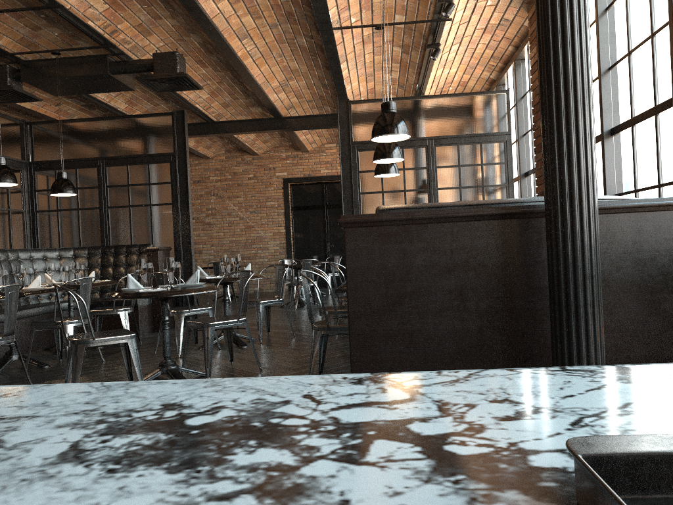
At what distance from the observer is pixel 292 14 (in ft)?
21.4

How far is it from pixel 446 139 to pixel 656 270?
18.8ft

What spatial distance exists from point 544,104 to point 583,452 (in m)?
2.35

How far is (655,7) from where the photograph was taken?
4.11 m

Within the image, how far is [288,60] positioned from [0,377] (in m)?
5.40

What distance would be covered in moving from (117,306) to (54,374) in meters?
2.24

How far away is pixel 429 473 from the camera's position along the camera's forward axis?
0.84 ft

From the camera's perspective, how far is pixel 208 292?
445 centimetres

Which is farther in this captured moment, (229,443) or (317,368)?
(317,368)

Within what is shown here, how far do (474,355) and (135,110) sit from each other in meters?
8.97

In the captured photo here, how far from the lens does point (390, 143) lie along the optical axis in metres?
5.24

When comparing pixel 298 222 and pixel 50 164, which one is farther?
pixel 298 222

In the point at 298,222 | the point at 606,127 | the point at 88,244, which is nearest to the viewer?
the point at 606,127

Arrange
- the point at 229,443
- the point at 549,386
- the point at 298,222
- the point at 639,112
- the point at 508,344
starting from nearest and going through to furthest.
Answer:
the point at 229,443 → the point at 549,386 → the point at 508,344 → the point at 639,112 → the point at 298,222

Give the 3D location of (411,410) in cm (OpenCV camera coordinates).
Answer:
(5, 10, 36)

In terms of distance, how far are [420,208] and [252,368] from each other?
2816 millimetres

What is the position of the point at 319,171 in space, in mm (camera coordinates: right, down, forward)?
(-424, -2053, 14743)

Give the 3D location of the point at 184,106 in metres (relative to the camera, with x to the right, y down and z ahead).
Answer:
(-2.64, -2.53, 10.13)

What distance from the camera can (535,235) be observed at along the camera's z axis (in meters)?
2.61

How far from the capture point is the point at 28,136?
848cm

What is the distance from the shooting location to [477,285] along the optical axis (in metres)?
2.63

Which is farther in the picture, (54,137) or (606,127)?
(54,137)

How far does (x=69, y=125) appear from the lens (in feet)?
27.7
